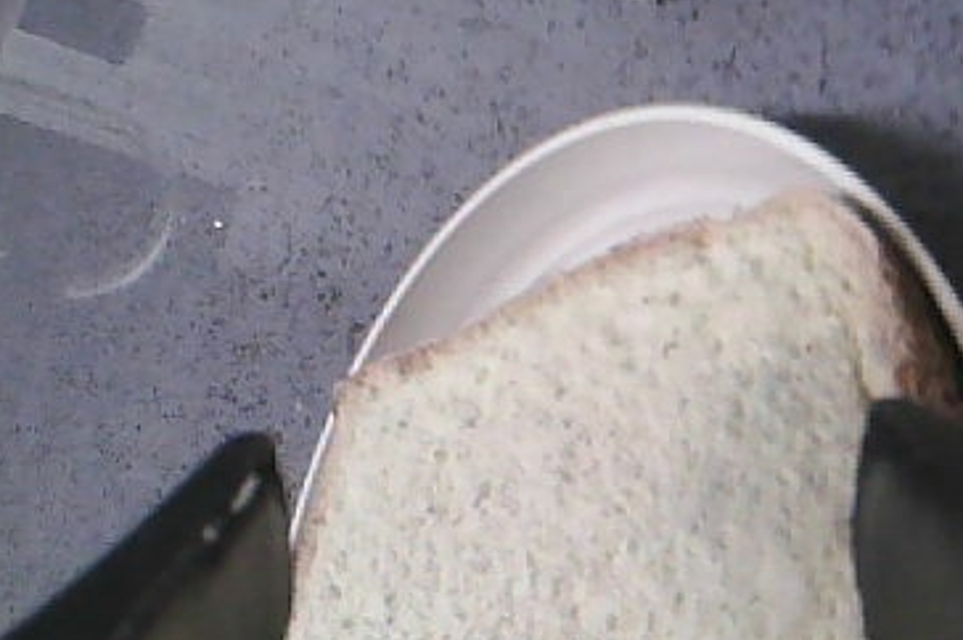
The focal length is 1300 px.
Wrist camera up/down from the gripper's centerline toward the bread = down
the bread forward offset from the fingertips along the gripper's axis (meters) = 0.05
